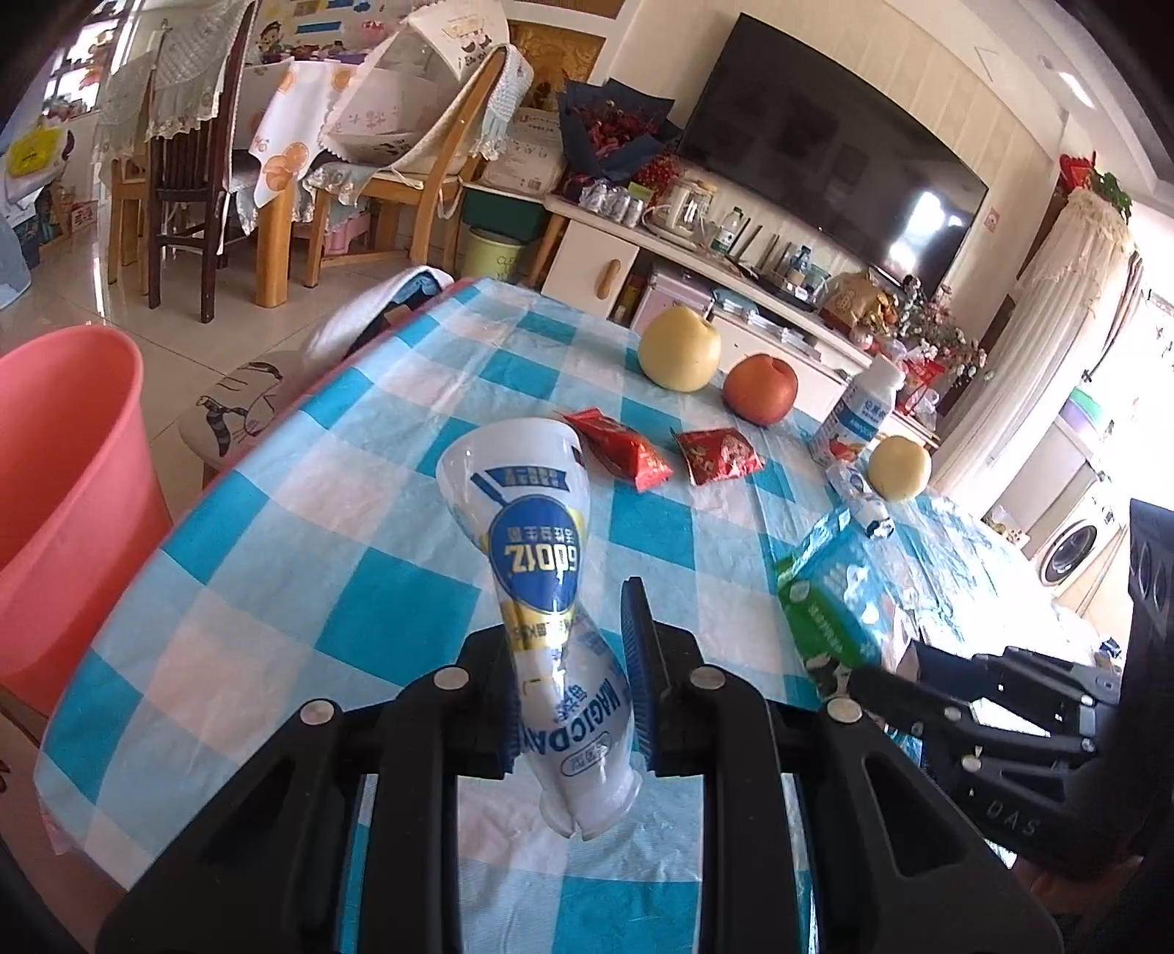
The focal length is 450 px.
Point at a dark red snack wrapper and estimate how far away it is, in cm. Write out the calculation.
Pixel: (625, 452)
Endpoints: (601, 460), (633, 429)
Size in pixels = √((633 − 601)² + (460 − 429)²) = 45 px
Actual size ≈ 2.9 cm
Depth = focal length × actual size / size in pixels = 450 × 2.9 / 45 = 29.0 cm
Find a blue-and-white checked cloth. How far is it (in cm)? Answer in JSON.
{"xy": [323, 571], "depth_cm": 16.7}
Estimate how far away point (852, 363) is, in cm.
141.2
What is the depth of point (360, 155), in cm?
100.1
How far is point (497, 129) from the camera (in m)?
1.068
